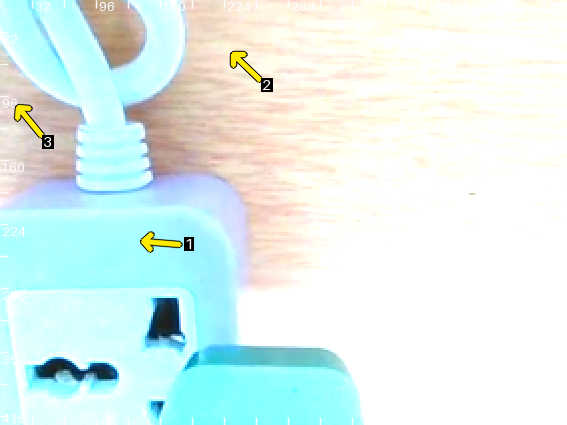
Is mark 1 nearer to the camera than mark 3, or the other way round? mark 1
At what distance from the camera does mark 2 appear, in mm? 147
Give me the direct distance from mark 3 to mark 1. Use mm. 47
